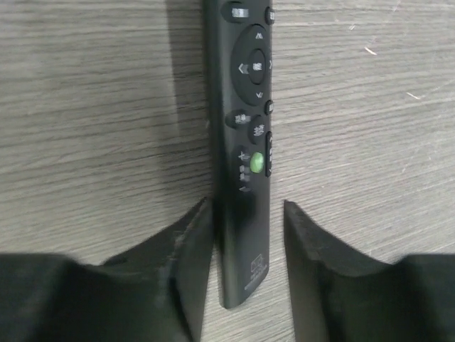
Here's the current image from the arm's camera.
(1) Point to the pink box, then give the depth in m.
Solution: pink box not found
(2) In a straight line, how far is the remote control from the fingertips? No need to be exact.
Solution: roughly 0.05 m
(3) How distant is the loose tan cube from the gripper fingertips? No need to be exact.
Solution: no loose tan cube in this image
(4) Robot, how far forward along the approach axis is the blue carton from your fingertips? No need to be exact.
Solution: not in this picture
